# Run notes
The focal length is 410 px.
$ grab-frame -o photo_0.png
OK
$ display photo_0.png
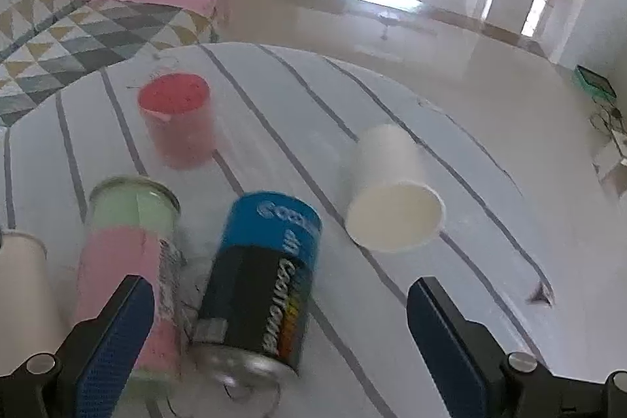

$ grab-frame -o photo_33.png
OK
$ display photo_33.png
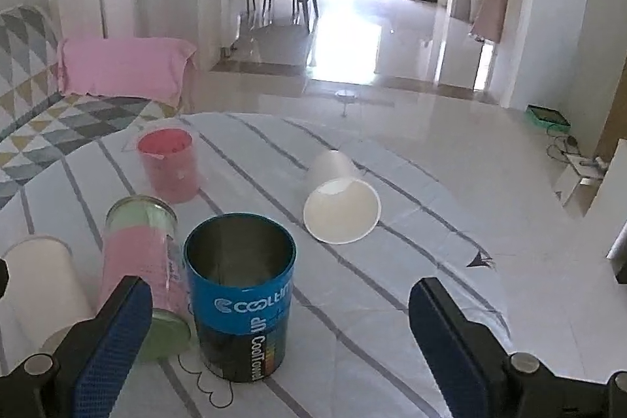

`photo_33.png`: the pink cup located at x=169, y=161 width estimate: 5.4 centimetres
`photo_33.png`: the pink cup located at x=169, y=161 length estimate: 8.6 centimetres
